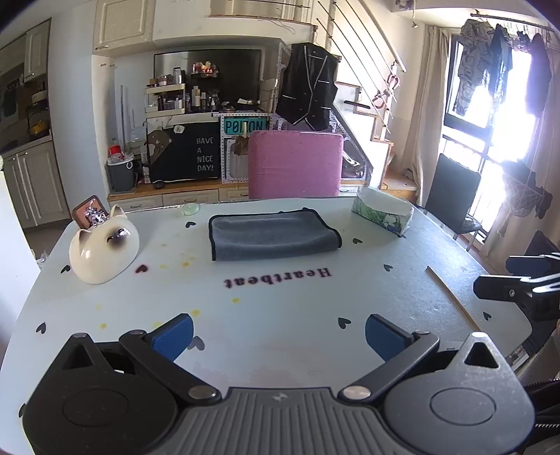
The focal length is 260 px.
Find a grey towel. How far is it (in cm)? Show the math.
Location: (300, 232)
Opposite edges: (210, 239), (334, 229)
Size in the image = √((334 − 210)² + (239 − 229)²) = 124 px
Physical size ≈ 29.9 cm
Depth = focal length × physical size / size in the image = 260 × 29.9 / 124 = 62.7 cm
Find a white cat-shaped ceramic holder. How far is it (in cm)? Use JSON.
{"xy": [104, 250], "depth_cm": 43.9}
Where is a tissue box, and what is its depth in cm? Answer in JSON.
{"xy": [380, 207], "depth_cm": 70.1}
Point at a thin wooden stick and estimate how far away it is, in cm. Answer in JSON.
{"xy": [430, 271], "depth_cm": 57.8}
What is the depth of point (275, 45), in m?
1.59
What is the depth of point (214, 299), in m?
0.47
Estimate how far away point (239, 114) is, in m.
1.80
